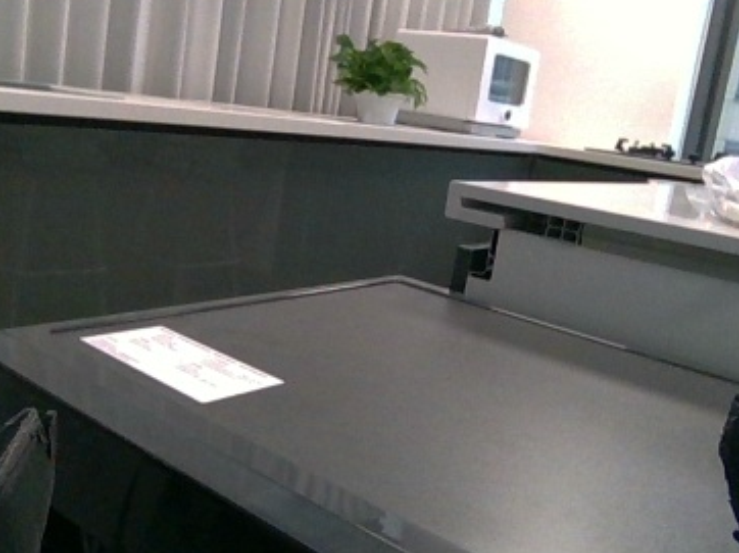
(1) Is the separation between the white tag located at (180,360) and the camera under 30 inches? Reply YES or NO.
Solution: YES
(2) Which one is deeper in the image, the point at (515,274) or the point at (458,521)?
Solution: point at (515,274)
(3) Estimate how far from the lens the point at (466,513) is. (in inches)
Solution: 15.4
(4) please estimate depth for the point at (668,403)
(in inches)
Solution: 24.6
(5) For this image, is the camera closer to the point at (194,339) or not, when compared with the point at (368,419)? Reply YES or NO.
Solution: NO
(6) I need the actual distance from the white tag located at (180,360) to the point at (458,521), not the on-screen one. (in inches)
Solution: 8.6
(7) Guess how far the point at (562,403) is from the lens. (in inches)
Solution: 22.9
